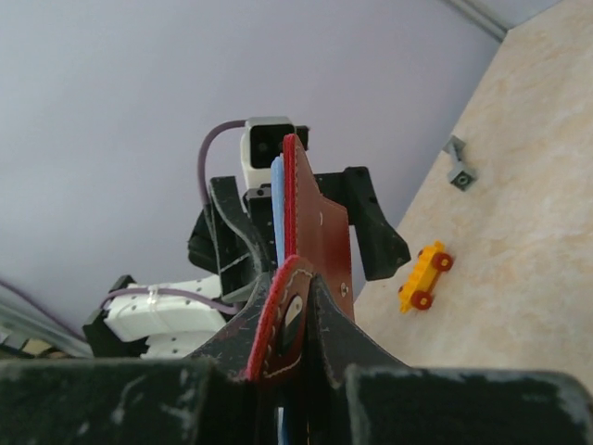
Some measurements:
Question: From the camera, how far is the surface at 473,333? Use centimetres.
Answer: about 46 cm

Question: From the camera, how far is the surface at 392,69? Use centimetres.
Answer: about 85 cm

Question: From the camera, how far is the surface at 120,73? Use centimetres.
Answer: about 78 cm

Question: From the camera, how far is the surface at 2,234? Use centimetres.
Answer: about 78 cm

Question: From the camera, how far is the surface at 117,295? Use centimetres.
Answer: about 55 cm

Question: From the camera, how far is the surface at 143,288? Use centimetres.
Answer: about 54 cm

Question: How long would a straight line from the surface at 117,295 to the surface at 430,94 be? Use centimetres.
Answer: about 72 cm

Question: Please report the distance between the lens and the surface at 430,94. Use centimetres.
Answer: about 86 cm

